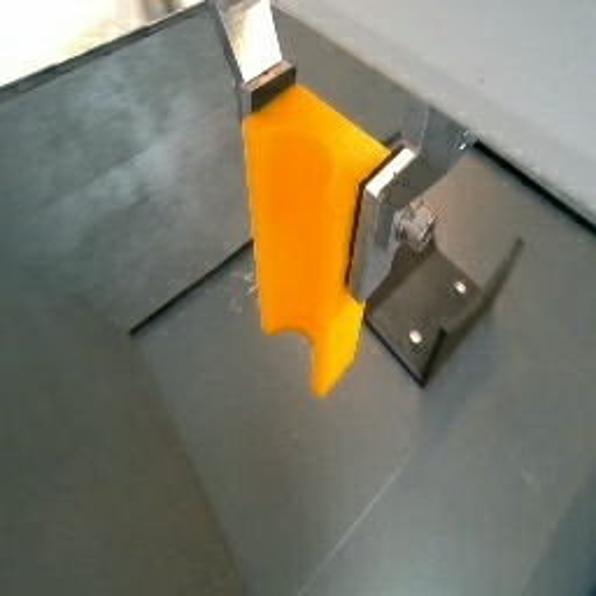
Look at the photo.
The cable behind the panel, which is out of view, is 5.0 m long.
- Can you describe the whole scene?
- Two metal gripper fingers with dark pads hold a bright orange-yellow piece that has a rounded channel along it. Behind it, a dark bracket with two shiny fasteners sits on a grey surface. Flat grey panels surround the area, and a bright patch shows in the top left corner.
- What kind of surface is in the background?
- Smooth grey panels
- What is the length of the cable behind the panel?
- 5.0 m
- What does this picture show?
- A metal gripper holds an orange-yellow piece with a curved groove above a grey surface, near a dark bracket.
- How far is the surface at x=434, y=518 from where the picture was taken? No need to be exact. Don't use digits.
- twelve inches
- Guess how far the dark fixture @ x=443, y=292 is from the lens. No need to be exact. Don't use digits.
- sixteen inches
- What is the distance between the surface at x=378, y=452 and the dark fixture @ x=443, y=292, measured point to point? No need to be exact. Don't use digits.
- six inches
